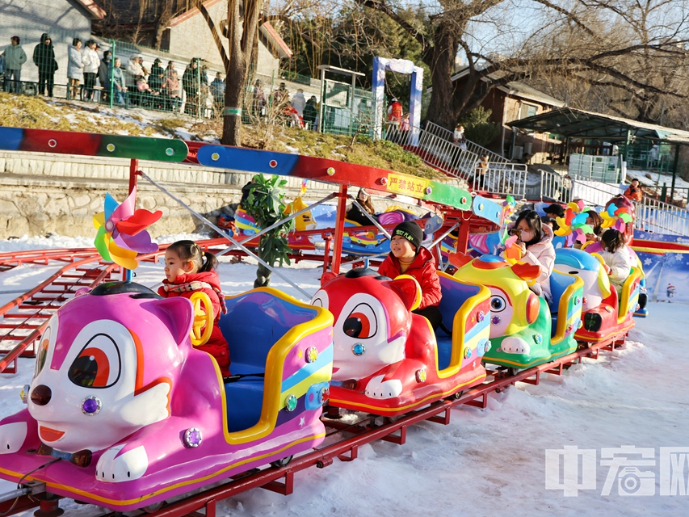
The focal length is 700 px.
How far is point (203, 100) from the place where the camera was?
18.1 meters

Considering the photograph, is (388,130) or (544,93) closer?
(388,130)

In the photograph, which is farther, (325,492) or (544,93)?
(544,93)

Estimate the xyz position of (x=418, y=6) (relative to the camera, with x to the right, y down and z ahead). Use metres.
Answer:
(2.56, -8.67, 24.24)

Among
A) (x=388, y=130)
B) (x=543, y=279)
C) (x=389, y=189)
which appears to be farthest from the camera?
(x=388, y=130)

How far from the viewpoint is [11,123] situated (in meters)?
13.2

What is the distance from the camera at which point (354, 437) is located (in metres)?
4.64

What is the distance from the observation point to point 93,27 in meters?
24.4

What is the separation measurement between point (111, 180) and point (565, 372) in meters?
8.41

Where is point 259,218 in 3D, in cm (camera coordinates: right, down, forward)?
(-115, -54, 951)

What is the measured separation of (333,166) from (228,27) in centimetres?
839

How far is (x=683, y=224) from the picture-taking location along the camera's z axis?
18.4m

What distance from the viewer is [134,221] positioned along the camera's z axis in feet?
12.1

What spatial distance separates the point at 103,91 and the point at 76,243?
6886 mm

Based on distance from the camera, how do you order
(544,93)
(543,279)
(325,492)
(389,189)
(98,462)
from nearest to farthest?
(98,462) < (325,492) < (389,189) < (543,279) < (544,93)

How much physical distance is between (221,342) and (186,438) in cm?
87

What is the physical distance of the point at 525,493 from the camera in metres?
4.35

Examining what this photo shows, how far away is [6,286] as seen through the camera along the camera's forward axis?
331 inches

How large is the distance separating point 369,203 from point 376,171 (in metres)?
6.36

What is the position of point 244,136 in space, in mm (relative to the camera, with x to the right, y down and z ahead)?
(-2435, -2956, 17092)

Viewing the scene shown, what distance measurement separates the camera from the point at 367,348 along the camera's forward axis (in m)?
4.61

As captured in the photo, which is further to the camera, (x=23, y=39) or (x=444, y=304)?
(x=23, y=39)

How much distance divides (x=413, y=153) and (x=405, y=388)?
18427 millimetres
